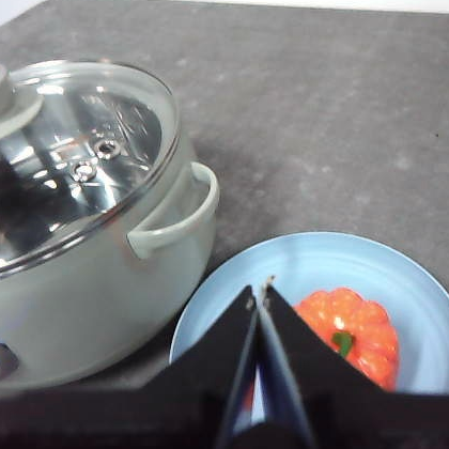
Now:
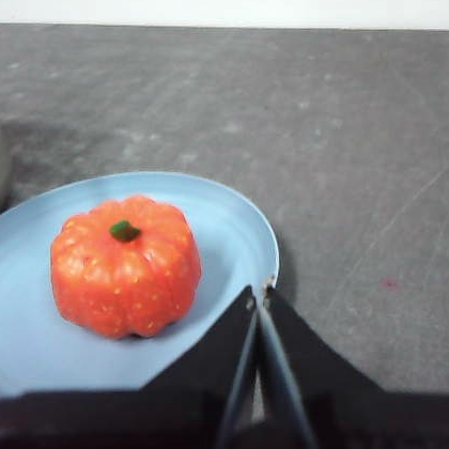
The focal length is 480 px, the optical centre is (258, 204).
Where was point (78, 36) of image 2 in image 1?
[235, 22]
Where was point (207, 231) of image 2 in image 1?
[393, 301]
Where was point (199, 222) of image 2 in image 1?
[384, 289]
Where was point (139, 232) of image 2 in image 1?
[355, 340]
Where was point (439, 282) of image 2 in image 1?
out of view
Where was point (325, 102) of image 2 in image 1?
out of view
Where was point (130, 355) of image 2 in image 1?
hidden
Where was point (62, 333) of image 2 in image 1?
hidden
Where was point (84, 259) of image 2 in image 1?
hidden
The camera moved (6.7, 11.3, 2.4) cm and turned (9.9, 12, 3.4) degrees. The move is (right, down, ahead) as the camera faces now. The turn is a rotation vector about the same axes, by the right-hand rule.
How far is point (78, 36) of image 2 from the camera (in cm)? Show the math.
In image 1: (235, 22)
Lens distortion: small
Corrected for the turn = (235, 22) rotated by (-9.9, -12, -3.4) degrees = (127, 112)
Shift in y = 112 − 36 = 76 px
Pixels from centre = 112 − 204 = -92 px
Depth = (focal length × move down − pixels from centre × move ahead) / shift = (480 × 11.3 − (-92) × 2.4) / 76 = (5424 − (-220.8)) / 76 = 5644.8 / 76 = 74.3 cm
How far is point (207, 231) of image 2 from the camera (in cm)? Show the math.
In image 1: (393, 301)
Lens distortion: small
Corrected for the turn = (393, 301) rotated by (-9.9, -12, -3.4) degrees = (301, 381)
Shift in y = 381 − 231 = 150 px
Pixels from centre = 381 − 204 = 177 px
Depth = (focal length × move down − pixels from centre × move ahead) / shift = (480 × 11.3 − 177 × 2.4) / 150 = (5424 − 424.8) / 150 = 4999.2 / 150 = 33.3 cm
